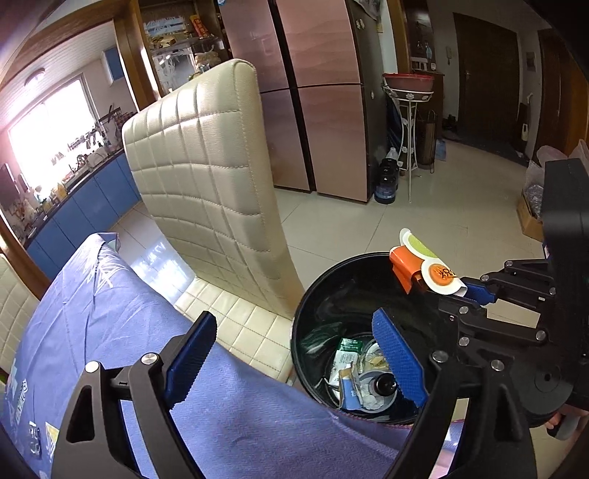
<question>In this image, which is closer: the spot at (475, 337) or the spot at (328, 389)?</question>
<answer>the spot at (475, 337)</answer>
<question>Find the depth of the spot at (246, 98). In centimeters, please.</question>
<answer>19.1 centimetres</answer>
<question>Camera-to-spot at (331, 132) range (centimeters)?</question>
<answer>117.1 centimetres</answer>
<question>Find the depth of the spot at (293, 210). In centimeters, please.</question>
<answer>153.0 centimetres</answer>
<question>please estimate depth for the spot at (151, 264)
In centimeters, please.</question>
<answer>150.9 centimetres</answer>
